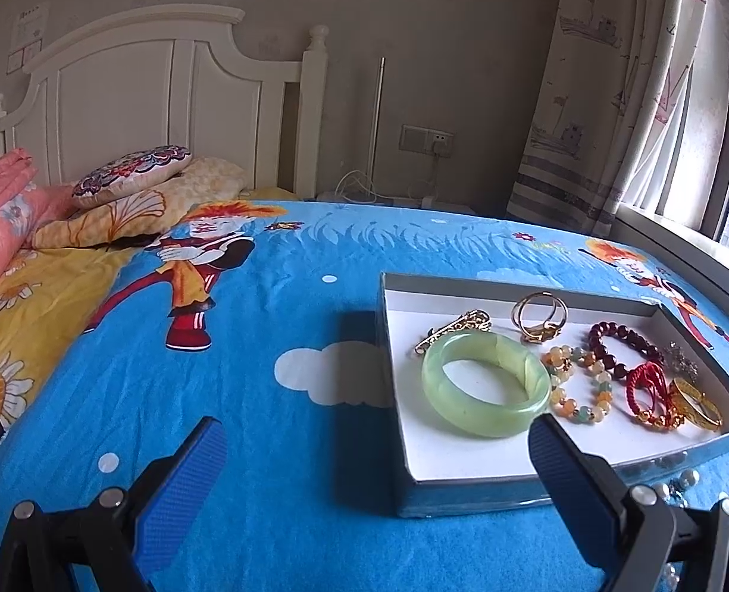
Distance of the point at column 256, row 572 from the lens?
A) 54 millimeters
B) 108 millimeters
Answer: B
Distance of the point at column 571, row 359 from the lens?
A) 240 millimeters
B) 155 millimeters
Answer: A
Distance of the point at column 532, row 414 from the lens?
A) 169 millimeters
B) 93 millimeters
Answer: A
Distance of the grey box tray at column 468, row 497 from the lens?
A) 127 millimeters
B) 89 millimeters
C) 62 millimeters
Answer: A
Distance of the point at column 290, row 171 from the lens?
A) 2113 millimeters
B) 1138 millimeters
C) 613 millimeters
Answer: B
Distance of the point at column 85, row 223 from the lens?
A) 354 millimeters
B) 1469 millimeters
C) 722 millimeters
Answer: C
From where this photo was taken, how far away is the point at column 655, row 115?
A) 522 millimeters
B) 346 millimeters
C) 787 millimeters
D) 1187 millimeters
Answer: A
